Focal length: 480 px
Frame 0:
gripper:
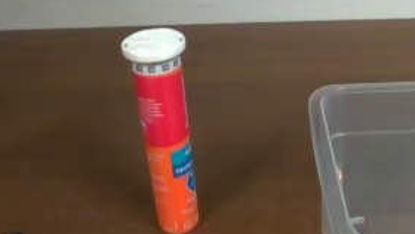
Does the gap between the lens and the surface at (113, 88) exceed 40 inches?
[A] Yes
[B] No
B
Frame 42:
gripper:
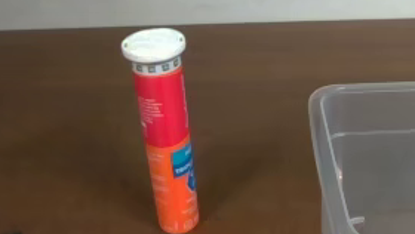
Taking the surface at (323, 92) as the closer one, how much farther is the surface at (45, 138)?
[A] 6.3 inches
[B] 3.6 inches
A
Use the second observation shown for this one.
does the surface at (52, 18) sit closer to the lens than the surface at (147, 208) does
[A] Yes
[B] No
B
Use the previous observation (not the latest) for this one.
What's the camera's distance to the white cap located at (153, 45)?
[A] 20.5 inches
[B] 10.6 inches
B
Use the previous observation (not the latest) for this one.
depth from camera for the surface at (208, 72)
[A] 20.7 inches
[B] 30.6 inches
A
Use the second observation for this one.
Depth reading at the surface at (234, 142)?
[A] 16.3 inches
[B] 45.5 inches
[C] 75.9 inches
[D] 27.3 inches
A
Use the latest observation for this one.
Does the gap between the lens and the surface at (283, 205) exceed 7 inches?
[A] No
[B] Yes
B
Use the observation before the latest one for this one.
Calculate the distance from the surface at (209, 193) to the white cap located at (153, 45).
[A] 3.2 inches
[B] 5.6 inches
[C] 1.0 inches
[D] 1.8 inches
B
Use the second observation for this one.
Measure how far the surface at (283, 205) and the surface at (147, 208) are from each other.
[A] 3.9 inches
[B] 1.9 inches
A
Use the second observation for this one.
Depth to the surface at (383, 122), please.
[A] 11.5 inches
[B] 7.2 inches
A
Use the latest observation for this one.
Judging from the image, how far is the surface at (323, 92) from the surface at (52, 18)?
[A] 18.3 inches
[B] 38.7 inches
A
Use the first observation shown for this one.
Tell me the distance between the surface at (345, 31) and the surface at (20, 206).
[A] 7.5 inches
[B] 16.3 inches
B
